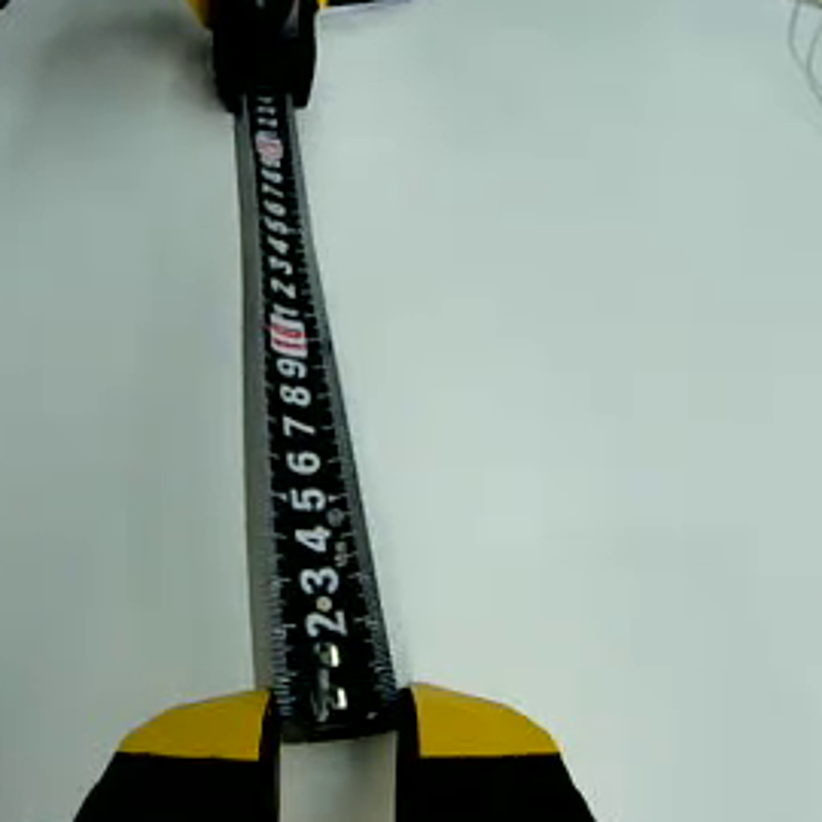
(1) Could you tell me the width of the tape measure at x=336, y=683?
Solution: 2.5 centimeters
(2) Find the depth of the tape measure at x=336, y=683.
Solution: 11.7 centimeters
